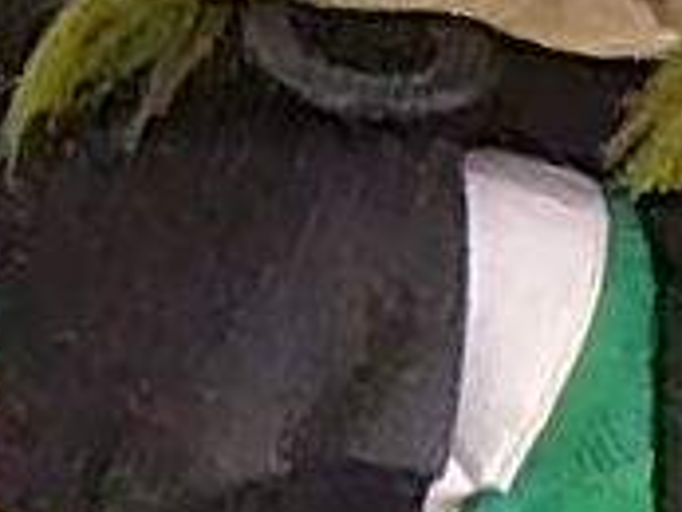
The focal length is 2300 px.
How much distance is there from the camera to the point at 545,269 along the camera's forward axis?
23.15 inches

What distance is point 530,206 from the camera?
1.935 feet

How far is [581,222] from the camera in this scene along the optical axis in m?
0.595

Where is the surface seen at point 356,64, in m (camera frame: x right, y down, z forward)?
(0.004, -0.048, 0.579)

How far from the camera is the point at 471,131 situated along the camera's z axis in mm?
588

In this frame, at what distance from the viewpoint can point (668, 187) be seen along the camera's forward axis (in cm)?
59.7

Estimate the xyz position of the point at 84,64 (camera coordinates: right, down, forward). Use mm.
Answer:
(-65, -48, 581)

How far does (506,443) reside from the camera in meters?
0.575

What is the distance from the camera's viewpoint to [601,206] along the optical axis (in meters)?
0.596

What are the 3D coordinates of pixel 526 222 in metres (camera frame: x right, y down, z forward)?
(0.048, -0.009, 0.589)

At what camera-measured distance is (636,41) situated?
1.917ft

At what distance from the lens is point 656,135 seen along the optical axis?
59.3 cm
